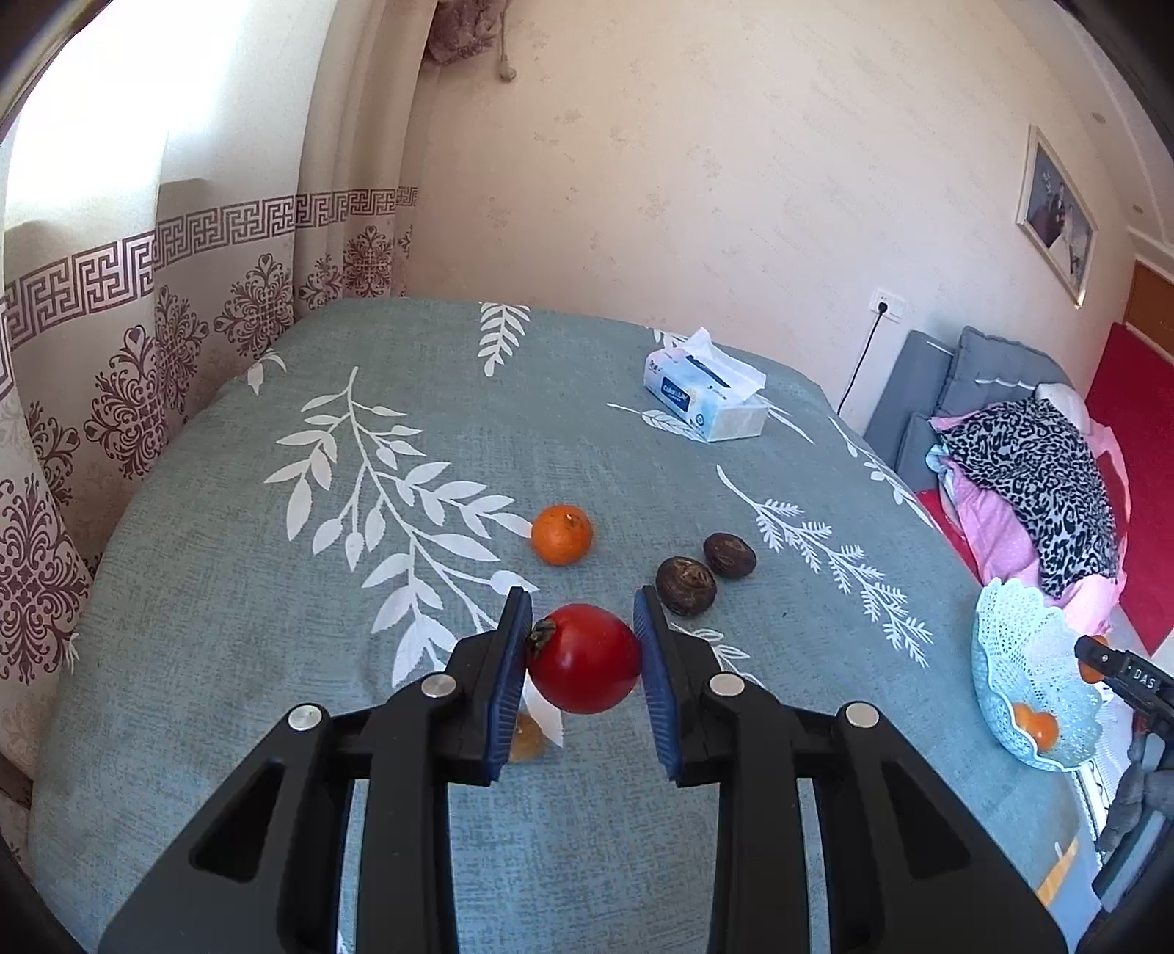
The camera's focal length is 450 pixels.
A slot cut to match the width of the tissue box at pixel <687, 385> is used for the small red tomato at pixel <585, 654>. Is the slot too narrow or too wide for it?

Too wide

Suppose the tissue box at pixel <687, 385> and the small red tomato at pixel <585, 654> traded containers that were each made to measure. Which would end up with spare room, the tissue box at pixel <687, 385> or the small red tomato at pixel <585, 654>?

The small red tomato

